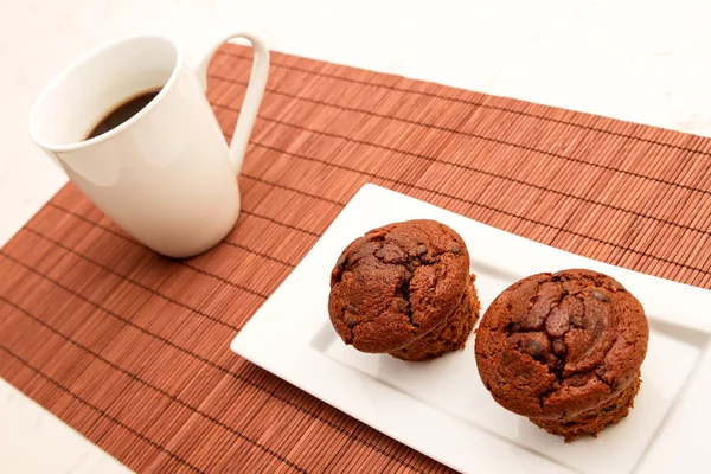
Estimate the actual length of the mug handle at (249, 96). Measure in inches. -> Approx. 3.0 inches.
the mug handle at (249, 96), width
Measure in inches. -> Approx. 1.3 inches.
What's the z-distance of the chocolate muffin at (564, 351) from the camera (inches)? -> Approx. 18.2 inches.
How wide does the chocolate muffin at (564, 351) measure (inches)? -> Approx. 2.7 inches.
